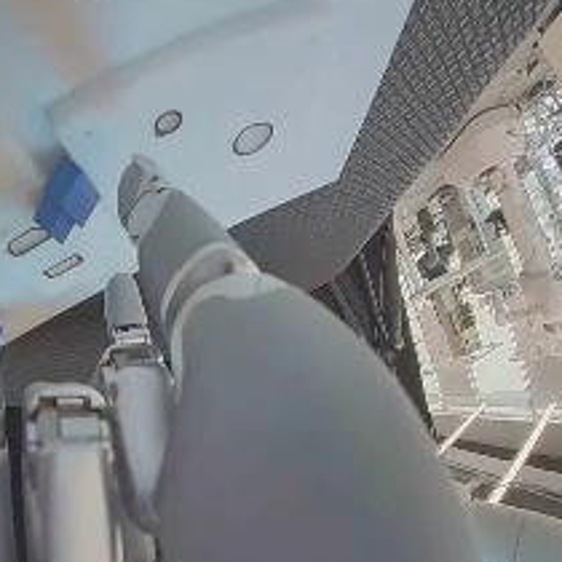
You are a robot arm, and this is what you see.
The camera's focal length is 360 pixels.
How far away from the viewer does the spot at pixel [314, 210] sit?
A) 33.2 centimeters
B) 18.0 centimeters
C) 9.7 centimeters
A) 33.2 centimeters
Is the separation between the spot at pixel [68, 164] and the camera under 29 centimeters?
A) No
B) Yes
B) Yes
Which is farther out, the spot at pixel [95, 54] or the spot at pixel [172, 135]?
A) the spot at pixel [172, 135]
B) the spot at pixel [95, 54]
A) the spot at pixel [172, 135]
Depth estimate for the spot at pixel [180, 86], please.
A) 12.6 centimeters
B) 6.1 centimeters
A) 12.6 centimeters
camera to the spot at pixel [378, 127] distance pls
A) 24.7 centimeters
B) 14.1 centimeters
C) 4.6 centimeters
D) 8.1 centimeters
A) 24.7 centimeters
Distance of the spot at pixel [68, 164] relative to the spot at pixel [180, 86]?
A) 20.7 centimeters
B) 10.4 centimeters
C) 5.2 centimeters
C) 5.2 centimeters
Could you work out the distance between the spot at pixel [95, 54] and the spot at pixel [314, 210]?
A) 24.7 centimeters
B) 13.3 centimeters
A) 24.7 centimeters
